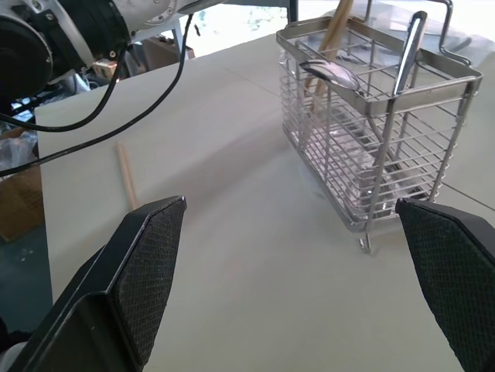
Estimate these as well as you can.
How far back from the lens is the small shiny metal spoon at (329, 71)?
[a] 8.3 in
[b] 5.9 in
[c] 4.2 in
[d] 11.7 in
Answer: [a]
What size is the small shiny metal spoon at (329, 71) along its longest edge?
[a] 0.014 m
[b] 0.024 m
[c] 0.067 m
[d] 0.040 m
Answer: [d]
